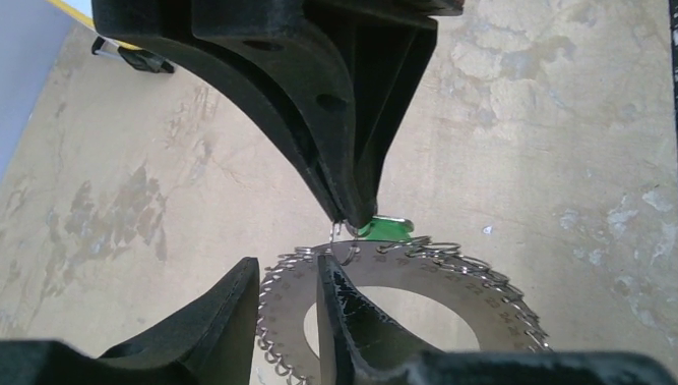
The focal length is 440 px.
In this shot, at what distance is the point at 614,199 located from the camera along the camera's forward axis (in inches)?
10.19

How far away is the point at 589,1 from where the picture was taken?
1.014 feet

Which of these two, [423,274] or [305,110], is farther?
[423,274]

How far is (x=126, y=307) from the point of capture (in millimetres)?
375

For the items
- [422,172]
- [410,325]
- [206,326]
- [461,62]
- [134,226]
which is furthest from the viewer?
[134,226]

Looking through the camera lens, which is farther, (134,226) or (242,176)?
(134,226)

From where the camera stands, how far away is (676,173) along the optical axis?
252 millimetres

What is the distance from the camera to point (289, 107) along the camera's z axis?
0.125m

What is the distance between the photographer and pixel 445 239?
28.8 cm

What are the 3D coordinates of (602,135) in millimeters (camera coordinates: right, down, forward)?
(159, -34, 274)

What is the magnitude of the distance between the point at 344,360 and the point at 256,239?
0.289m

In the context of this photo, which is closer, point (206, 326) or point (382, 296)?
point (206, 326)

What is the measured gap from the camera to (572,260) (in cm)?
25.6

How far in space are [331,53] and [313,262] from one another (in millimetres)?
119

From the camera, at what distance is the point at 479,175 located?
295mm

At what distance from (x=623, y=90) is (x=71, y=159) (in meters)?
0.536

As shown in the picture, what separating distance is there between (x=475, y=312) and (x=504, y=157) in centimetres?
13.6

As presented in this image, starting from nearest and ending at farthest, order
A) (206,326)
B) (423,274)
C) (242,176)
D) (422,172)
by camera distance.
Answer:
(206,326)
(423,274)
(422,172)
(242,176)

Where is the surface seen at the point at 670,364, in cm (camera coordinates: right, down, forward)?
(16.2, 8.4, 22.3)

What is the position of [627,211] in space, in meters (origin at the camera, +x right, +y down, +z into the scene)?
(0.162, 0.011, 0.254)

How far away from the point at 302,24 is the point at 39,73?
71.6cm

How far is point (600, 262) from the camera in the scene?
0.820 feet

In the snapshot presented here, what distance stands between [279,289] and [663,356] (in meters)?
0.193
